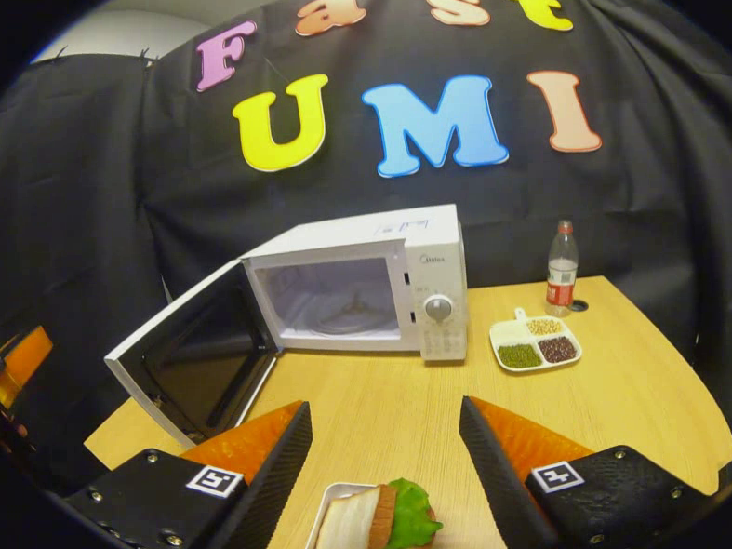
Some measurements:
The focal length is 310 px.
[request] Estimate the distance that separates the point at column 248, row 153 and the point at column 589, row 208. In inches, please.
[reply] approximately 40 in
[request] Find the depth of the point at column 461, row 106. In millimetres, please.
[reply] approximately 640 mm
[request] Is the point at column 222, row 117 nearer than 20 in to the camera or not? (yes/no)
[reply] no
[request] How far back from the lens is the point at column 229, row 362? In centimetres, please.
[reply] approximately 45 cm
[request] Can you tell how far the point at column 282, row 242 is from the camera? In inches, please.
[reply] approximately 24 in
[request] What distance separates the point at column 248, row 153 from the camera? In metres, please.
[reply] approximately 0.79 m
